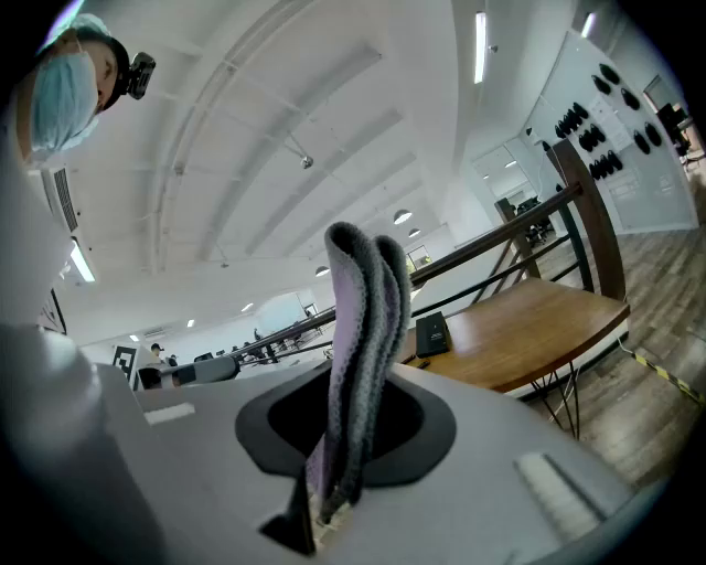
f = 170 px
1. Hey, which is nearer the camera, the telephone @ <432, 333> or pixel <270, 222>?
telephone @ <432, 333>
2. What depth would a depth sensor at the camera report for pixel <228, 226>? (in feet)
12.4
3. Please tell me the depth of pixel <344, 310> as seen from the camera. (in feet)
0.3
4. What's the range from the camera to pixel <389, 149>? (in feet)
11.6
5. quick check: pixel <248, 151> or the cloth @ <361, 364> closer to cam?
cloth @ <361, 364>
